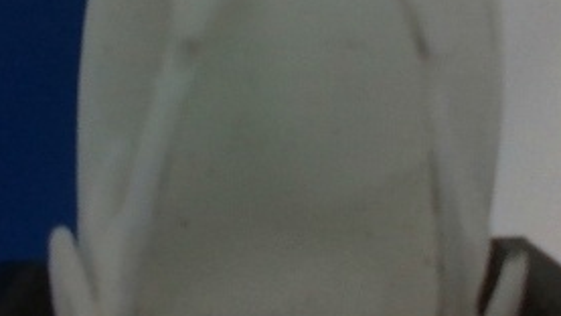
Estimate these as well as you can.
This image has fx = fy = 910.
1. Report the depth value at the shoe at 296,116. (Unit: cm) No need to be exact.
Roughly 13 cm.
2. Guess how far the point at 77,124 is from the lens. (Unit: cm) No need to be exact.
Roughly 16 cm.
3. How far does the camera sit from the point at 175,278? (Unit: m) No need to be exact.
Roughly 0.14 m.
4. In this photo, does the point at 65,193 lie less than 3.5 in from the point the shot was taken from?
No.
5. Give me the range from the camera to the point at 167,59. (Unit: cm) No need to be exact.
Roughly 14 cm.
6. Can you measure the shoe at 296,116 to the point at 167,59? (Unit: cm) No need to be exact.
Roughly 2 cm.
